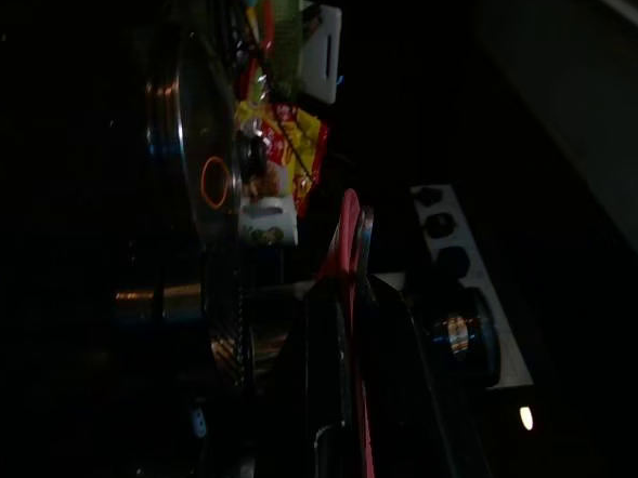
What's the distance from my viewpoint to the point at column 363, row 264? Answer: 10.5 cm
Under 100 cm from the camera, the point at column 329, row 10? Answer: yes
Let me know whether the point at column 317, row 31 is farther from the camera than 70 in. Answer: no
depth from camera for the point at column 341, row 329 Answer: 8.4 cm
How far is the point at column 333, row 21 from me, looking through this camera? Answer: 83.7 cm
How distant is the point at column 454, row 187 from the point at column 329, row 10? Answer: 42.4 cm
